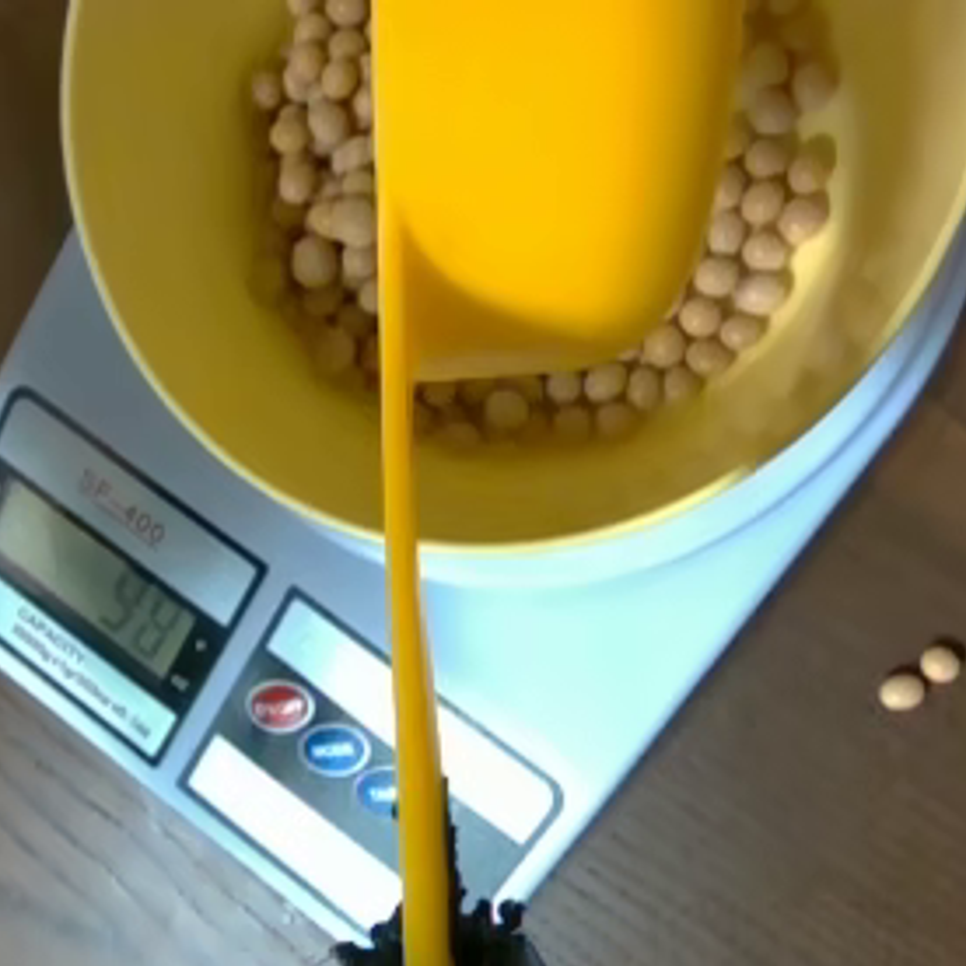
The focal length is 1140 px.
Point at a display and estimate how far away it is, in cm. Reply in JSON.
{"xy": [43, 540], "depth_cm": 24.4}
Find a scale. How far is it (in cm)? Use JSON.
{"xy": [166, 607], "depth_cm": 23.7}
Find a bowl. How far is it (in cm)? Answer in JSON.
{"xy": [526, 512], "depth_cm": 15.6}
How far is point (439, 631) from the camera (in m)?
0.217
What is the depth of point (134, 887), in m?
0.273
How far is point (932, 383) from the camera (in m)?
0.207
